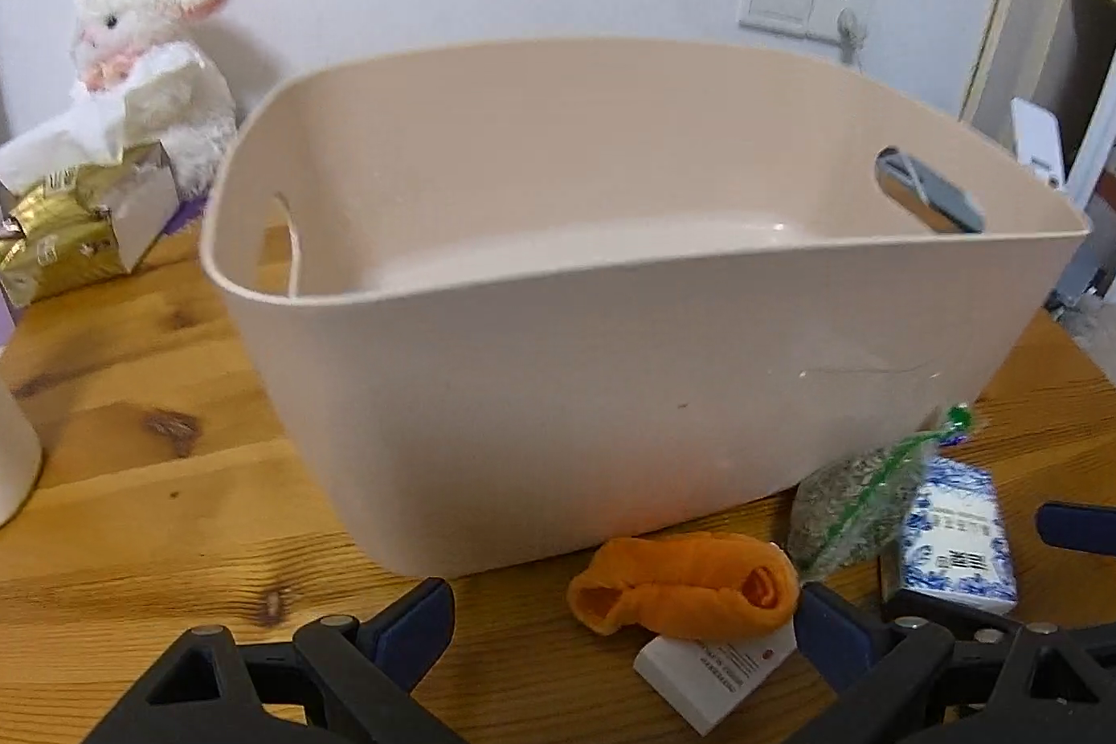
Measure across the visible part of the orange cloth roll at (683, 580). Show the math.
Physical size ≈ 3.1 cm
Edges: (683, 533), (683, 642)
Apparent size = 642 - 533 = 109 px
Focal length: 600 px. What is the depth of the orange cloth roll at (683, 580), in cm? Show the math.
Distance = focal length * physical size / apparent size = 600 * 3.1 / 109 = 17.1 cm
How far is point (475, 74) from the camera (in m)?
0.232
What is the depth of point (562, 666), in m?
0.173
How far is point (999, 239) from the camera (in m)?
0.134
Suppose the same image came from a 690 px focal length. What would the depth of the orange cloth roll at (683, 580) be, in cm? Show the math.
Distance = focal length * physical size / apparent size = 690 * 3.1 / 109 = 19.6 cm
